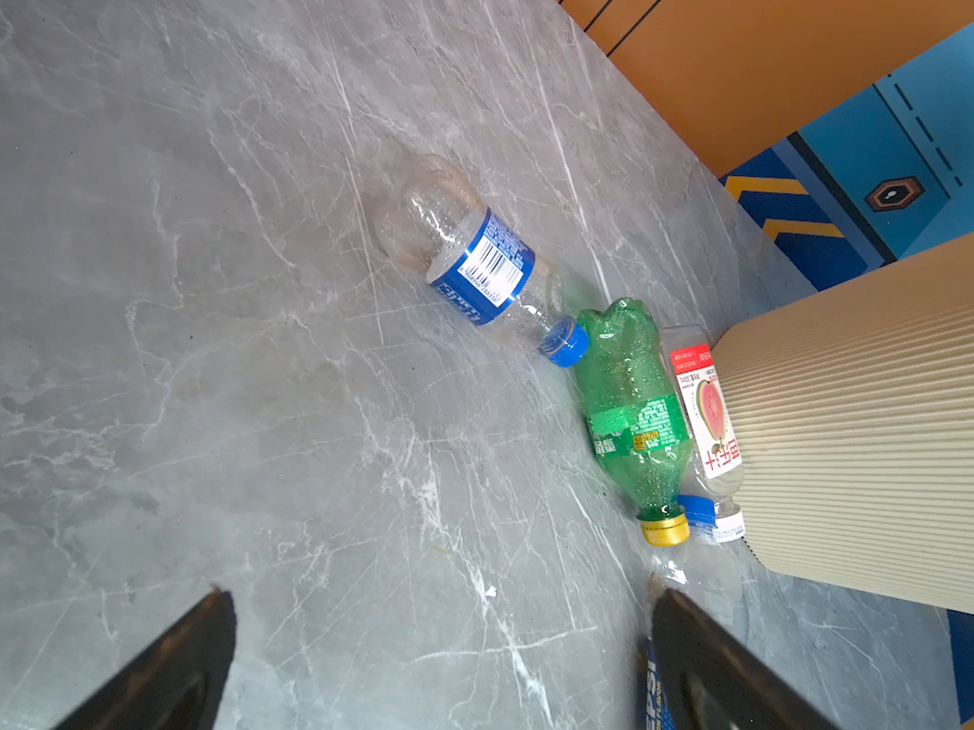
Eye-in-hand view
### Would advancing the gripper 9 centimetres along its pointing direction carry the fingertips beyond the point level with the cream slatted bin at <903, 390>? (Y/N)
N

### From the camera's view, does the gripper sit left or right of the cream slatted bin at <903, 390>?
left

### Which horizontal direction does the green bottle at <636, 419> take toward the blue-labelled bottle at <442, 234> in this image, right or left?
left

